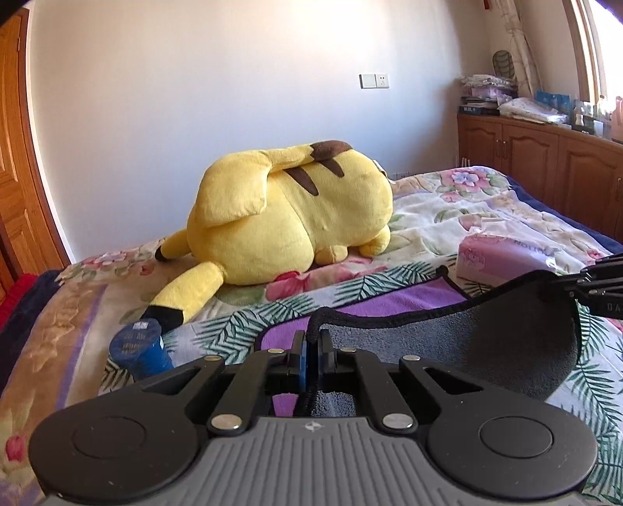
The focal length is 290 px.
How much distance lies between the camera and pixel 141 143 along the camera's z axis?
3.629ft

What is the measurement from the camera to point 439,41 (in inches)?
46.03

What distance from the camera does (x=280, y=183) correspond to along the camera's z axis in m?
0.456

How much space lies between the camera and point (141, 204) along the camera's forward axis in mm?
1242

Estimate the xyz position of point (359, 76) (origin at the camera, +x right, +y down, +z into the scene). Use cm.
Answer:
(22.7, -97.4, 121.8)

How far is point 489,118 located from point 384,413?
1677mm

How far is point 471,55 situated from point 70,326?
85.93 inches

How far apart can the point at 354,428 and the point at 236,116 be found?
140.3 cm

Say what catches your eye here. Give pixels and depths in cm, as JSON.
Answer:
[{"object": "fuzzy grey towel", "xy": [518, 350], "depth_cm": 17.1}, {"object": "floral bed", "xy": [448, 210], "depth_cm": 64.5}]

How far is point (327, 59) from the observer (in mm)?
1144

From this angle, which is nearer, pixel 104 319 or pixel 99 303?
pixel 104 319

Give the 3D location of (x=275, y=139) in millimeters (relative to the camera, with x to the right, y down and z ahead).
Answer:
(-190, -625, 1284)

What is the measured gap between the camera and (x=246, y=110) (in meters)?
1.183

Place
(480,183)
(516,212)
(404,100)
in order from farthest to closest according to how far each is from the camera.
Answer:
(404,100) > (480,183) > (516,212)

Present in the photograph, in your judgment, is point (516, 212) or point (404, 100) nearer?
point (516, 212)

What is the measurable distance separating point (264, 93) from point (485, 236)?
3.998ft

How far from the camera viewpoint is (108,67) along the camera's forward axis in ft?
2.807

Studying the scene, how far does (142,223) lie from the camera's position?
1.285 meters
